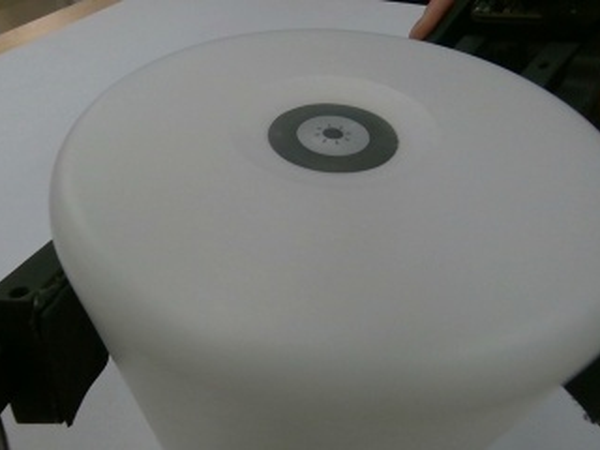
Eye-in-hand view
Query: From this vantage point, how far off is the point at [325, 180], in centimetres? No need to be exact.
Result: 7cm.
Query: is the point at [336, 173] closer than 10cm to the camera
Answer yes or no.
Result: Yes.
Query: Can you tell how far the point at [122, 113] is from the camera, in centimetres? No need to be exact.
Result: 8cm.
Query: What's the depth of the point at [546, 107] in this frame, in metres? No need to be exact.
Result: 0.09m.
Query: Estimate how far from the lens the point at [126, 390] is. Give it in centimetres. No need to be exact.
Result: 15cm.
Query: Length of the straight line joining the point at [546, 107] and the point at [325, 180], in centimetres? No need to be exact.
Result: 5cm.
